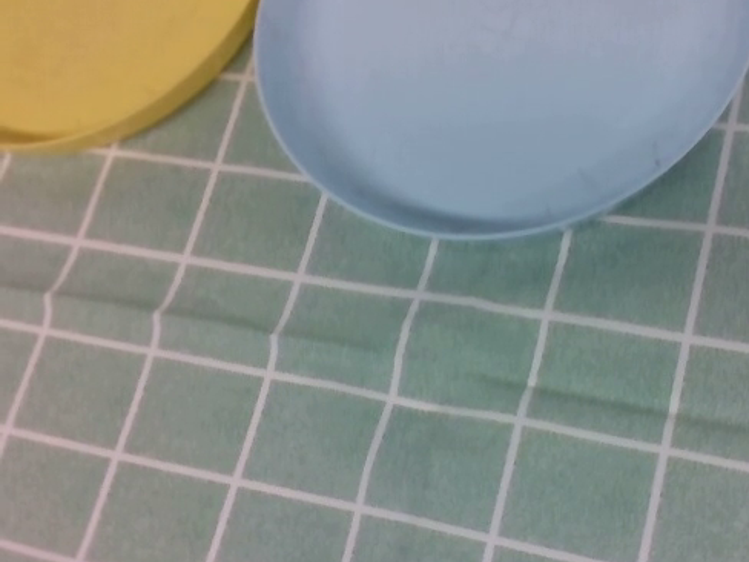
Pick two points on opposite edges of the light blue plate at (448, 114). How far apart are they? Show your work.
Real size ≈ 16.8 cm
Edges: (269, 115), (717, 115)
Apparent size = 717 − 269 = 448 px
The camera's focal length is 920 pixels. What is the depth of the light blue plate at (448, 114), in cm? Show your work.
Distance = focal length × real size ÷ apparent size = 920 × 16.8 ÷ 448 = 34.5 cm
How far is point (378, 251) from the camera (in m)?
0.35
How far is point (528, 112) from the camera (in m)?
0.35
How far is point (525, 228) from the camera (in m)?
0.34
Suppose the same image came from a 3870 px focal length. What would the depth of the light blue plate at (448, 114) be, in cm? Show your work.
Distance = focal length × real size ÷ apparent size = 3870 × 16.8 ÷ 448 = 145.1 cm
